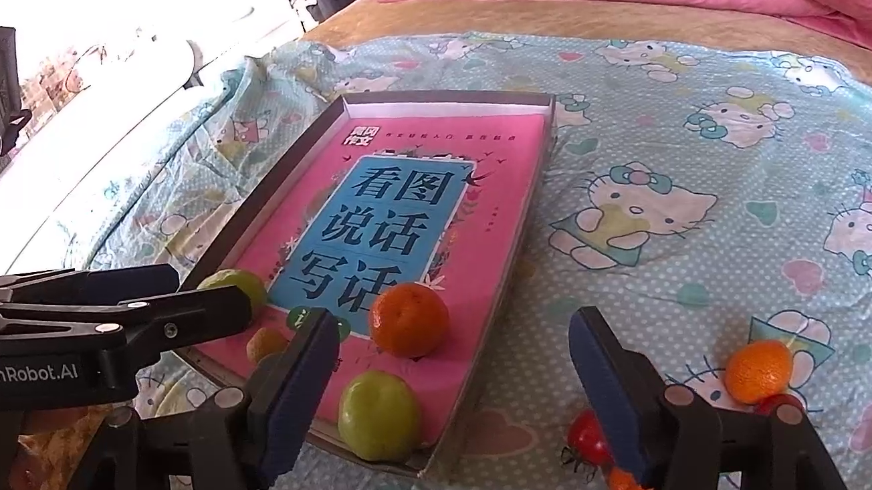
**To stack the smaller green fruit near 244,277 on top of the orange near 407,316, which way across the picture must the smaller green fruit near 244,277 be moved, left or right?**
Right

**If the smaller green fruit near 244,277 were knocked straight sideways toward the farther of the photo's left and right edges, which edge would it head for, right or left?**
Right

